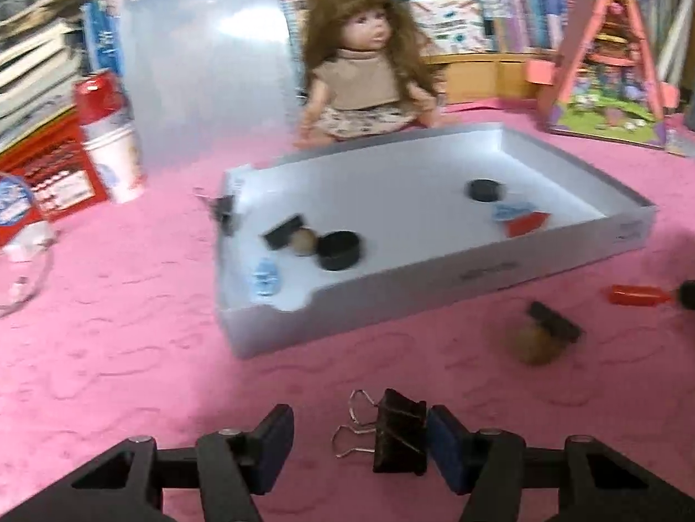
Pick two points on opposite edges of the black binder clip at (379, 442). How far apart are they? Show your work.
True span ~ 3.1 cm
Edges: (378, 473), (382, 397)
Span in pixels = sqrt((382 - 378)**2 + (473 - 397)**2) = 76 px
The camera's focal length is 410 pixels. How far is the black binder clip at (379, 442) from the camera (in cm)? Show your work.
Depth = focal length * true span / span in pixels = 410 * 3.1 / 76 = 16.7 cm
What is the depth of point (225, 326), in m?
0.204
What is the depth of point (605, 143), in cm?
44.7
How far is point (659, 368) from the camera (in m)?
0.180
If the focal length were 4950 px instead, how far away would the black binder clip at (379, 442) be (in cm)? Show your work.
Depth = focal length * true span / span in pixels = 4950 * 3.1 / 76 = 201.9 cm
